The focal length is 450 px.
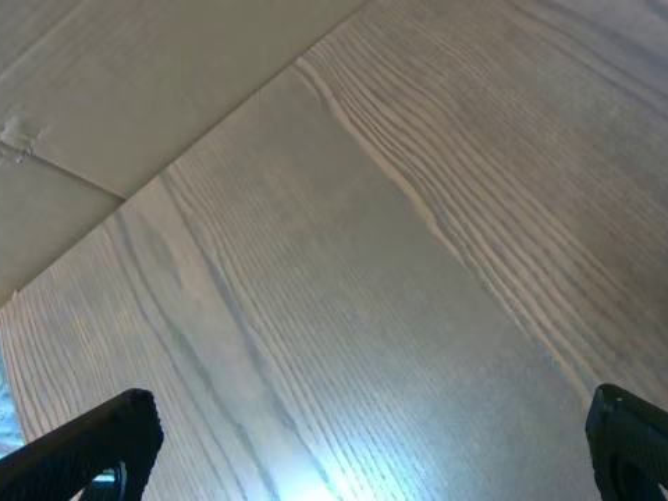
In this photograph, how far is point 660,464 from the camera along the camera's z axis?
0.060 m

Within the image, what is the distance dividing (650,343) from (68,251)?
0.580m

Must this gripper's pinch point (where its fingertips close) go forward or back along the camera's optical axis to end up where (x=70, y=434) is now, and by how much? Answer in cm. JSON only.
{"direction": "back", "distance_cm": 2.1}

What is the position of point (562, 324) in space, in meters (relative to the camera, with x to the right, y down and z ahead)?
(0.170, 0.055, 0.325)

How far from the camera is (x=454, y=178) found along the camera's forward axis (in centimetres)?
38.9

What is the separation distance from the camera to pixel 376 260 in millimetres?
394

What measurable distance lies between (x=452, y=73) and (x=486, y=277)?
0.661 ft

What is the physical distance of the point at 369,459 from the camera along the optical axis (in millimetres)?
347

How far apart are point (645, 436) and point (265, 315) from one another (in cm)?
36.9

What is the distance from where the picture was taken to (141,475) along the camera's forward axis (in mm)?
91

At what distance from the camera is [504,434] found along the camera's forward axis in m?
0.318

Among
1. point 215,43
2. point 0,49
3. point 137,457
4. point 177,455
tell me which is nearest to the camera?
point 137,457

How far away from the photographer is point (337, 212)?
42.2 cm

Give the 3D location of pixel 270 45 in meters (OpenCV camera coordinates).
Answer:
(-0.065, -0.212, 0.471)

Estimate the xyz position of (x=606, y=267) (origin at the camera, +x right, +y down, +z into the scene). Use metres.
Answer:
(0.204, 0.013, 0.325)

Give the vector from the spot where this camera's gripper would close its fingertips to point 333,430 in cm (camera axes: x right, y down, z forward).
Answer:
(-0.5, 11.1, 26.9)

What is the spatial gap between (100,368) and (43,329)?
10.1cm

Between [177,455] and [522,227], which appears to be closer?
[522,227]

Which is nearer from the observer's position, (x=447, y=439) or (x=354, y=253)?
(x=447, y=439)

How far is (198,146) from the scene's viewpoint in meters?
0.510

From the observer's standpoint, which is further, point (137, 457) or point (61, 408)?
point (61, 408)

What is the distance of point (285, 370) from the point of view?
1.295 feet

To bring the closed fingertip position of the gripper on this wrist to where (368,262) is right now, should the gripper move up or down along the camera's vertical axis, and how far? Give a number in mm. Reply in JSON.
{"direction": "up", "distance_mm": 24}

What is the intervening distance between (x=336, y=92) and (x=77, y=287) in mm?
354

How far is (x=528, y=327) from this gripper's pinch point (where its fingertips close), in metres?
0.278

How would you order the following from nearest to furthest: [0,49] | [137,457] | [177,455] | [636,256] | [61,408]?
1. [137,457]
2. [636,256]
3. [0,49]
4. [177,455]
5. [61,408]

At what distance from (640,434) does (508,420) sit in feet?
0.917
